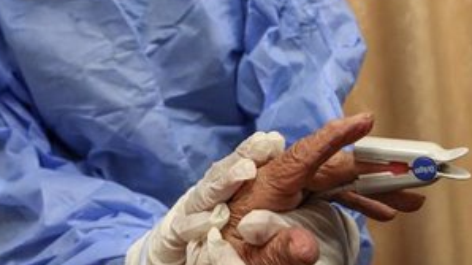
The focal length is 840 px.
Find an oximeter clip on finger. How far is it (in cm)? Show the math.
Location: (403, 165)
Edges: (330, 192), (468, 151)
Apparent span = √((468 - 330)² + (192 - 151)²) = 144 px
True span ≈ 10.9 cm
Distance from the camera = focal length × true span / apparent span = 840 × 10.9 / 144 = 63.6 cm
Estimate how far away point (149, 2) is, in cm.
90.4
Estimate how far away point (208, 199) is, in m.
0.676
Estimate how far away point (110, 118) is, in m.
0.870
